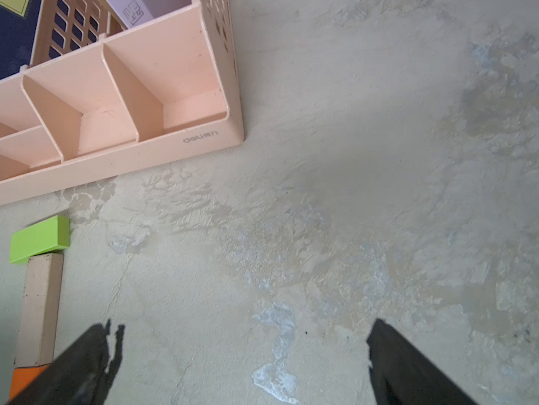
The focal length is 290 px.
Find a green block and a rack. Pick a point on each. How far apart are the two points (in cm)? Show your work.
Green block: pixel (39, 238), depth: about 29.2 cm
Rack: pixel (80, 159), depth: about 26.3 cm
Difference across the image: about 9.2 cm
Depth difference = 29.2 - 26.3 = 2.9 cm
Total distance = sqrt(difference across the image^2 + depth difference^2) = sqrt(9.2^2 + 2.9^2) = 9.6 cm
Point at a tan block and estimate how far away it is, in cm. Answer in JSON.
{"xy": [39, 311], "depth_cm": 26.6}
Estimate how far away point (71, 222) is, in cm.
30.4
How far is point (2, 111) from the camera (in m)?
0.284
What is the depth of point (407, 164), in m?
0.223
